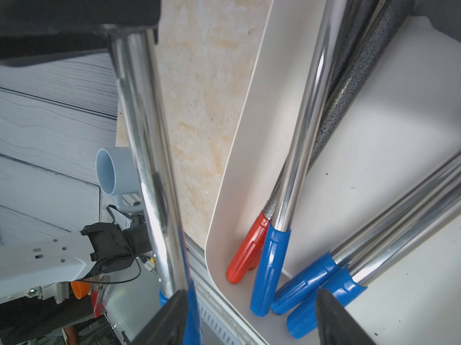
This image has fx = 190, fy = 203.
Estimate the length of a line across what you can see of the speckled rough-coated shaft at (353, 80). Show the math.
True size ≈ 2.1 cm
Edges: (343, 73), (362, 86)
Apparent size = √((362 − 343)² + (86 − 73)²) = 23 px
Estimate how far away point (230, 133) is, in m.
0.320
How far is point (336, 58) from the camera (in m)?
0.166
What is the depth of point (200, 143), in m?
0.362
